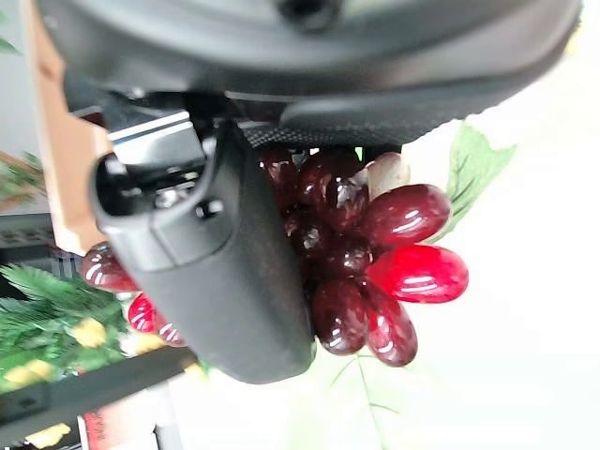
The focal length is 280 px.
Prompt: Estimate depth: the spot at pixel [259, 260]. (Unit: centimeters) Just the number.
Response: 6.0

Prompt: Give me the range from the camera to the spot at pixel [385, 256]. (Unit: centimeters) Just the number.
Response: 9.7

Prompt: From the viewpoint of this shot, is the spot at pixel [352, 32] under 1.7cm away?
Response: No.

